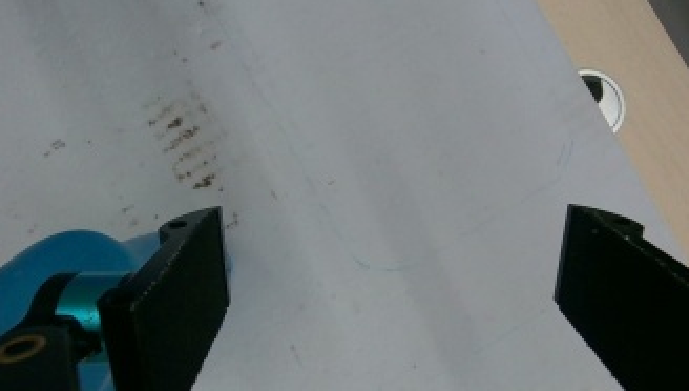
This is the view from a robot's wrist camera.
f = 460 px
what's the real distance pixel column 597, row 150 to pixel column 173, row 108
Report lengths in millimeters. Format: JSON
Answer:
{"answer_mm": 295}
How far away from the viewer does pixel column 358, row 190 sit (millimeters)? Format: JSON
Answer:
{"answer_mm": 311}
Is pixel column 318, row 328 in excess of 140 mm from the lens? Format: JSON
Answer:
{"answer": true}
